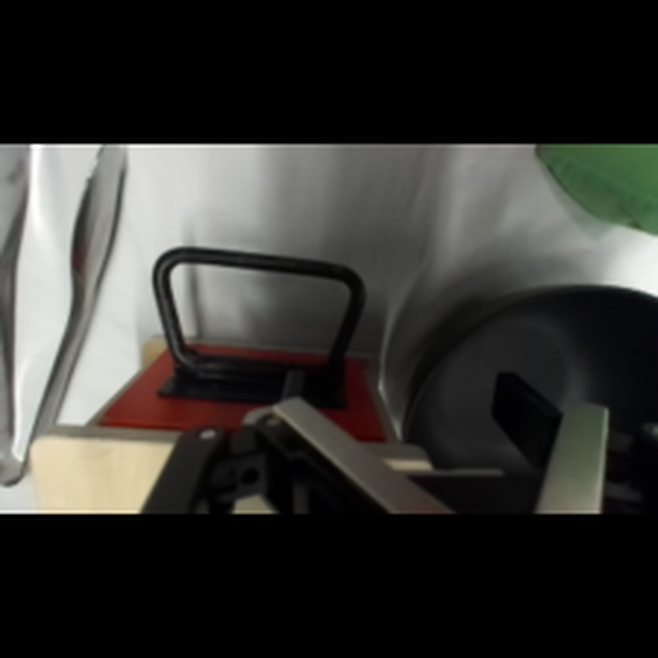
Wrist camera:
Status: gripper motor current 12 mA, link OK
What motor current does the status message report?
The status message reports a gripper motor current of 12 mA.
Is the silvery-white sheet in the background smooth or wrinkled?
The sheet is wrinkled, with visible folds and creases.
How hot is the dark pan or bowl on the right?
I can't tell its temperature from a photo.
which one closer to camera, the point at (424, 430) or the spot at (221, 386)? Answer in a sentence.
Between the point at (424, 430) and the spot at (221, 386), the lens is nearest to the spot at (221, 386).
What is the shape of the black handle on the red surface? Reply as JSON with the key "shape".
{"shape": "trapezoid loop with rounded corners"}
